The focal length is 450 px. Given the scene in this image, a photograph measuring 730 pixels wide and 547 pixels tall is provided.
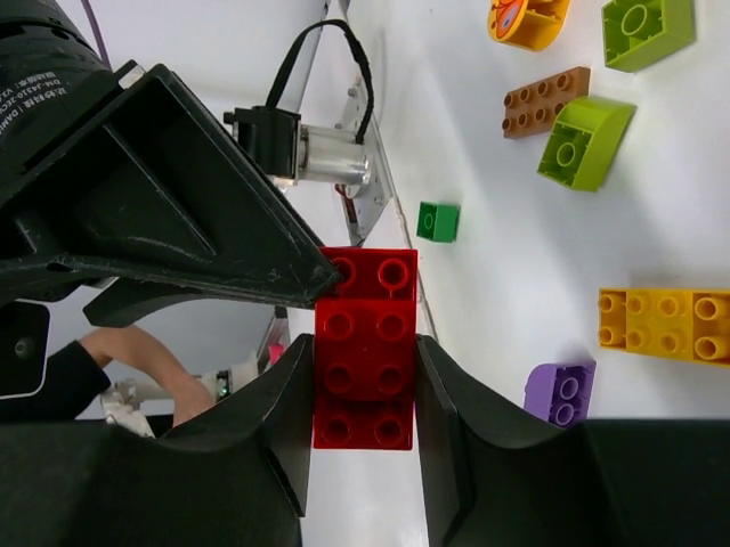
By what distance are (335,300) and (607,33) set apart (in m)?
0.204

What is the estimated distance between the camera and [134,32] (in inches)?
27.65

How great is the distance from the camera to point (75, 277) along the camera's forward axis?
0.143m

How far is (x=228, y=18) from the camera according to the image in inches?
28.40

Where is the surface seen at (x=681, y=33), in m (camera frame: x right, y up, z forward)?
(0.140, 0.111, 0.201)

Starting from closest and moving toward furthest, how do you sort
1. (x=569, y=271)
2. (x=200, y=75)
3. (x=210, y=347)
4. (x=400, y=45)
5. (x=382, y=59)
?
1. (x=569, y=271)
2. (x=400, y=45)
3. (x=382, y=59)
4. (x=200, y=75)
5. (x=210, y=347)

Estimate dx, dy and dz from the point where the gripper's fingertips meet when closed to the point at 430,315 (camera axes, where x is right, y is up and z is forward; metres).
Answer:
(0.057, -0.012, 0.276)

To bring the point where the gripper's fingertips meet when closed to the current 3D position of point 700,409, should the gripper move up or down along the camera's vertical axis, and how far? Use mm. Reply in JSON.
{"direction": "down", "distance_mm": 38}

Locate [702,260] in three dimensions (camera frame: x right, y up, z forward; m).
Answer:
(0.151, 0.009, 0.204)

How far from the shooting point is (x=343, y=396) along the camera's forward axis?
5.35 inches

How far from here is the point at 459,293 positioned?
1.252 feet

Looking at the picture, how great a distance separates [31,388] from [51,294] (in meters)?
0.053

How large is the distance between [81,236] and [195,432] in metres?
0.098

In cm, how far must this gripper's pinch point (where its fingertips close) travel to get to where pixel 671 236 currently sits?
16.8

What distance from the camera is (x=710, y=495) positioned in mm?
31

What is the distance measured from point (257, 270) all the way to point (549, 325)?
21.9 centimetres

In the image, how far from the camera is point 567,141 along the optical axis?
255 millimetres

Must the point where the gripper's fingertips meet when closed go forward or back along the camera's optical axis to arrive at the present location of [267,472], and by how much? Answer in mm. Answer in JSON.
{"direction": "back", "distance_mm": 76}

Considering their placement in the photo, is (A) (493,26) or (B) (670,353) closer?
(B) (670,353)

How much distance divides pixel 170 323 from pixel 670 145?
163.6cm

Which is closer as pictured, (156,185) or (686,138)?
(156,185)

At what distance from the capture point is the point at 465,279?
0.373 m

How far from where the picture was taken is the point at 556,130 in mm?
257

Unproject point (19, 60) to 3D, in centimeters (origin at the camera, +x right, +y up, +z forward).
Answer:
(-12.6, 7.8, 15.8)

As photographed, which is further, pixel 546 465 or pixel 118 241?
pixel 118 241

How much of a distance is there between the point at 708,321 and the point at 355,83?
1.683 feet

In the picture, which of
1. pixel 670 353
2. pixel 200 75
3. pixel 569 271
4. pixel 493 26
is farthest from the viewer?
pixel 200 75
